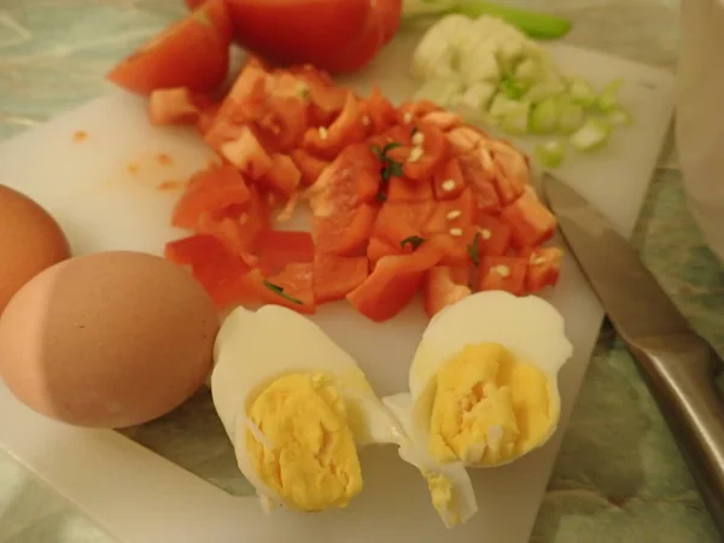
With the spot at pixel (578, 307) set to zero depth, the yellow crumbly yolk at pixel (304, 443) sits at -60 millimetres.
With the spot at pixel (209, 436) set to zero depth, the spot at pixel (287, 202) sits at 63 millimetres.
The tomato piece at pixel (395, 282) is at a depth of 313 millimetres.
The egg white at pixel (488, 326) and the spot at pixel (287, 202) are 99 millimetres apart.
